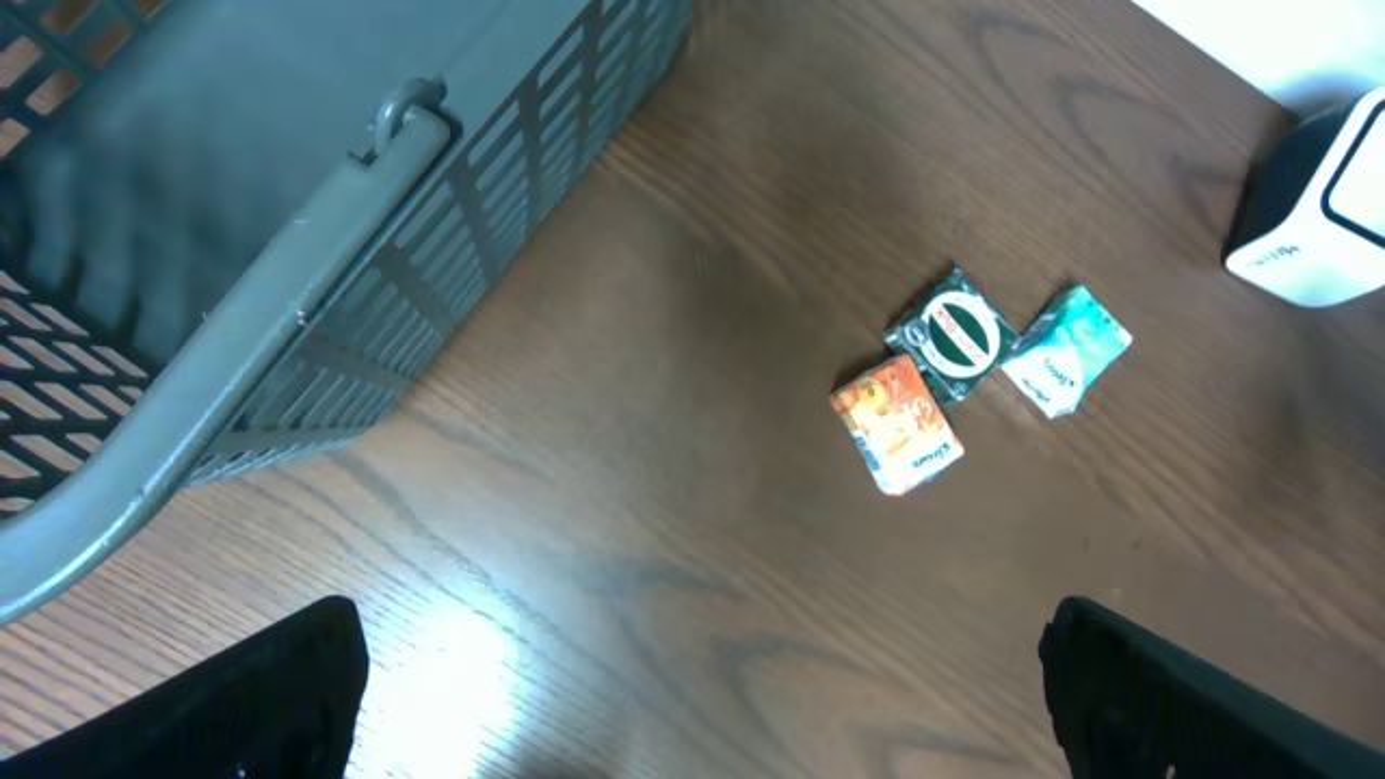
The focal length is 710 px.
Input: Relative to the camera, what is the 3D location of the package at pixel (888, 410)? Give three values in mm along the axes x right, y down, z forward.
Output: (116, 12, 428)
